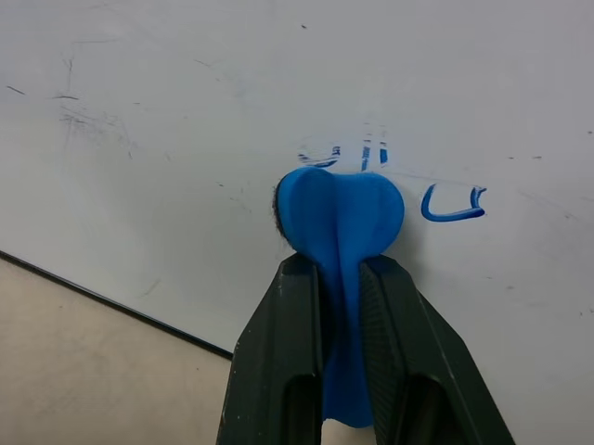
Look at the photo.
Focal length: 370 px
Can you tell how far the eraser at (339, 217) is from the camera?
9.3 centimeters

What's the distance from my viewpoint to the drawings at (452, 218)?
9.6 centimeters

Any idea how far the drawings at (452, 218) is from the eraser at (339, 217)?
3.0 centimeters

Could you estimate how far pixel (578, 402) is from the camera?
10.4 centimeters

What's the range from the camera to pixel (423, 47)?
8.1 centimeters

